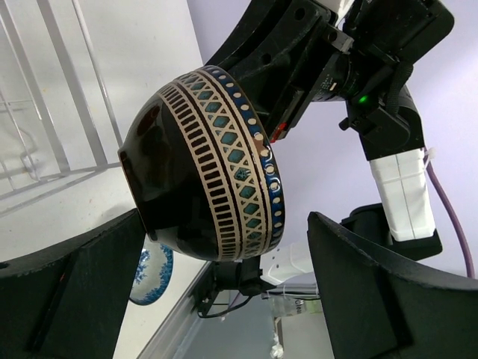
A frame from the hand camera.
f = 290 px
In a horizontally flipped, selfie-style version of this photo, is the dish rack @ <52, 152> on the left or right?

right

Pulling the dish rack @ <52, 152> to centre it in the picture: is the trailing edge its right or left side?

left

